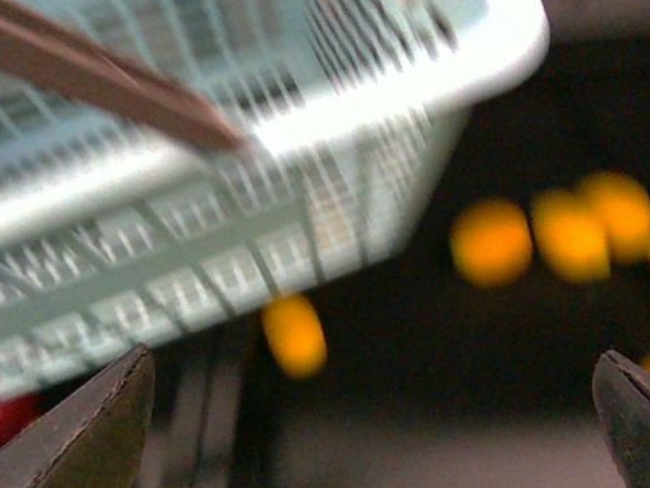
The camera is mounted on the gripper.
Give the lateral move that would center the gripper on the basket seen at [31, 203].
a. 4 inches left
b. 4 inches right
a
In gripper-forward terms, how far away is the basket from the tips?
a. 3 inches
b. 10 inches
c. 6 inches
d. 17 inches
a
